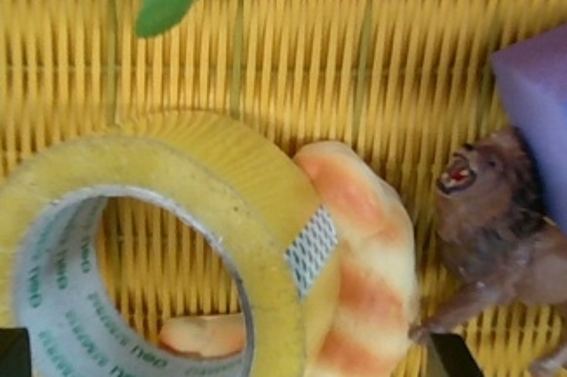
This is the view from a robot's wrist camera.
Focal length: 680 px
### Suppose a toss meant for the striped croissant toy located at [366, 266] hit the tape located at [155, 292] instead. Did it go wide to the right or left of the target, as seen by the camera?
left

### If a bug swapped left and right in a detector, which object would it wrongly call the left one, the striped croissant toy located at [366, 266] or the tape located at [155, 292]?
the striped croissant toy

